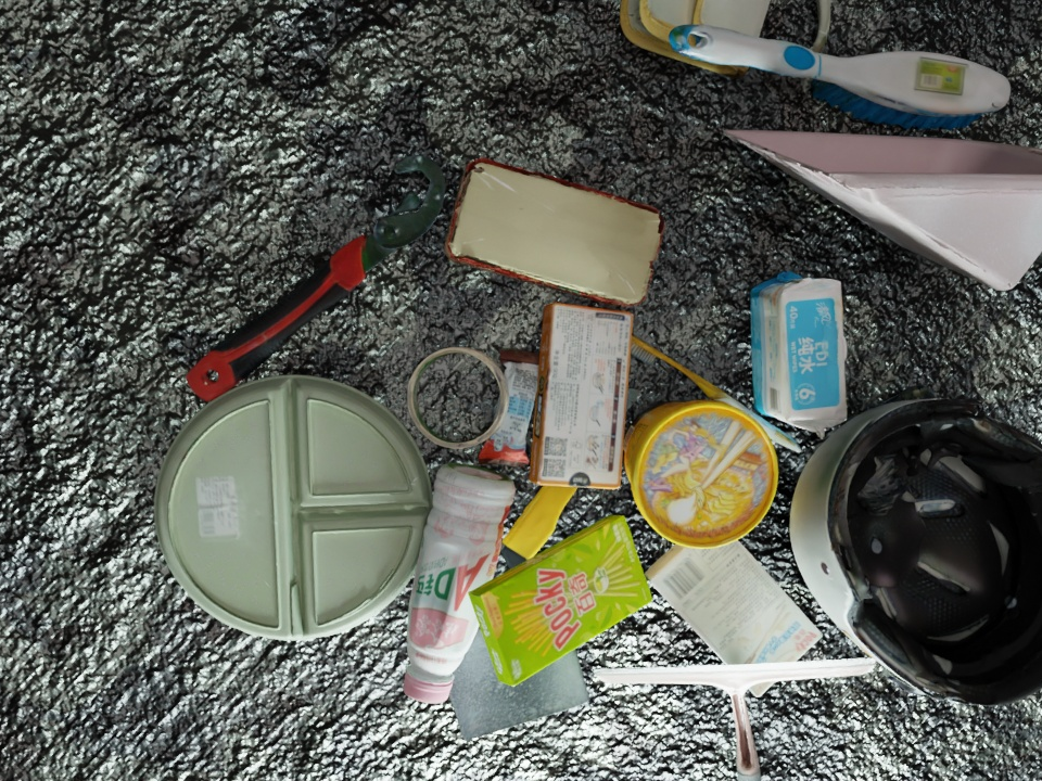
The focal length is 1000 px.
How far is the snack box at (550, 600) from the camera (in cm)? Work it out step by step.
Opposite edges: (484, 641), (638, 556)
Actual size across the line of sight ≈ 14.9 cm
Size in pixels = √((638 - 484)² + (641 - 556)²) = 176 px
Distance = focal length · actual size / size in pixels = 1000 · 14.9 / 176 = 84.7 cm
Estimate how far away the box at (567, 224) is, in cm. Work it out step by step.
Opposite edges: (456, 203), (656, 258)
Actual size across the line of sight ≈ 17.1 cm
Size in pixels = √((656 - 456)² + (258 - 203)²) = 207 px
Distance = focal length · actual size / size in pixels = 1000 · 17.1 / 207 = 82.6 cm
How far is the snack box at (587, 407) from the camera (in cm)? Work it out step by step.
Opposite edges: (587, 306), (573, 486)
Actual size across the line of sight ≈ 15.4 cm
Size in pixels = √((587 - 573)² + (486 - 306)²) = 181 px
Distance = focal length · actual size / size in pixels = 1000 · 15.4 / 181 = 85.1 cm
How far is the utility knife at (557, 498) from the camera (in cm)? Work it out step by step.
Opposite edges: (633, 390), (507, 568)
Actual size across the line of sight ≈ 19.2 cm
Size in pixels = √((633 - 507)² + (568 - 390)²) = 218 px
Distance = focal length · actual size / size in pixels = 1000 · 19.2 / 218 = 88.1 cm
